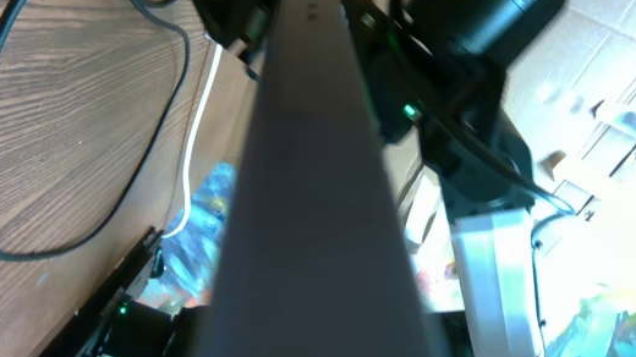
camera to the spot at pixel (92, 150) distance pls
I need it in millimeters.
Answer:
about 306 mm
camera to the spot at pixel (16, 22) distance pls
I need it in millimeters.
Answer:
about 183 mm
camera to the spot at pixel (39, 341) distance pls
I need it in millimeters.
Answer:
about 351 mm
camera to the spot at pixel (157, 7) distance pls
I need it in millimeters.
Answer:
about 315 mm
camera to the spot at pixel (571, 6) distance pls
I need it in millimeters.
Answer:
about 795 mm
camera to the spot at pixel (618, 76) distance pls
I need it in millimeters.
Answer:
about 843 mm
